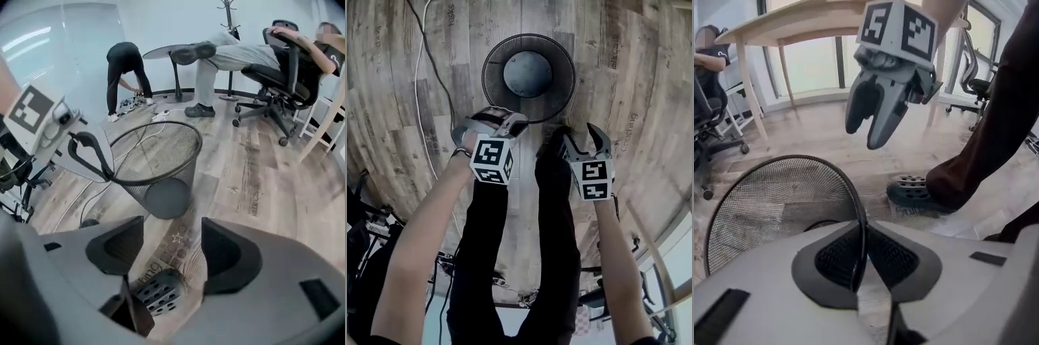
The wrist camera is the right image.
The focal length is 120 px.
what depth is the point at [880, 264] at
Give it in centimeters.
About 8.5 cm.
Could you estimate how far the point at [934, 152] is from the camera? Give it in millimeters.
About 614 mm.
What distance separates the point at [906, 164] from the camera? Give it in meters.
About 0.545 m.
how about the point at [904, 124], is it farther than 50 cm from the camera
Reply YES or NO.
YES.
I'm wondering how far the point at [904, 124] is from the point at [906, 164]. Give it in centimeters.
About 42.8 cm.
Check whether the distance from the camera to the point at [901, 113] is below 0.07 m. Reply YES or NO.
NO.
